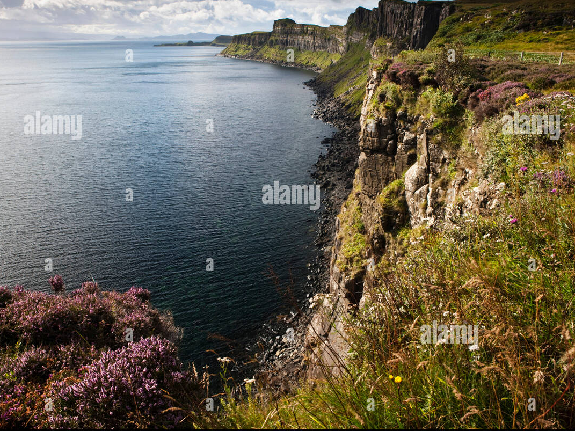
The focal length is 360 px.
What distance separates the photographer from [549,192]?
7.45m

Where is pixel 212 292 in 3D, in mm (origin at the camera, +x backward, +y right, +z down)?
(-35372, -7443, 7671)

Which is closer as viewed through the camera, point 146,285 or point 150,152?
point 146,285

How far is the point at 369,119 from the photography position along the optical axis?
31.7 meters

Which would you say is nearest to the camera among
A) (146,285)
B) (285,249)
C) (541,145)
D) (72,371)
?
(72,371)

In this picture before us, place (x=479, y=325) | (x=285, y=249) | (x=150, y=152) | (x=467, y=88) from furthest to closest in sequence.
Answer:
1. (x=150, y=152)
2. (x=285, y=249)
3. (x=467, y=88)
4. (x=479, y=325)

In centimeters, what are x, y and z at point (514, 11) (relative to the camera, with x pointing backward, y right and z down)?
(-7060, 4474, -4027)

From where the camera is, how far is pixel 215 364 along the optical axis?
2725 cm

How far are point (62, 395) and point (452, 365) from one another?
7210mm

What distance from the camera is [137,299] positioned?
633 inches

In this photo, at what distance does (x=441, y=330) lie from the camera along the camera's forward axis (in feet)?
14.2

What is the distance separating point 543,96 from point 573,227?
619 inches

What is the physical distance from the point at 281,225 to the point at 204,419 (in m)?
43.2

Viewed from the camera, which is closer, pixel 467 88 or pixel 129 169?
pixel 467 88

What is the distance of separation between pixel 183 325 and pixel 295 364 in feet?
35.1

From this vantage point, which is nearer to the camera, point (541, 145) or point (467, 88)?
point (541, 145)

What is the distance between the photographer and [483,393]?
11.5 ft

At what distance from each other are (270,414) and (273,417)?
0.81m

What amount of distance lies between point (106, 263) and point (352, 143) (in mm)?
57124

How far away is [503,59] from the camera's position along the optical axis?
111ft

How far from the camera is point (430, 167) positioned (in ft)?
77.1

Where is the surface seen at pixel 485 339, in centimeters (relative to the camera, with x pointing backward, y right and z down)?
(-383, 214, 135)

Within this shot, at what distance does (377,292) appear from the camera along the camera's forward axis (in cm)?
624
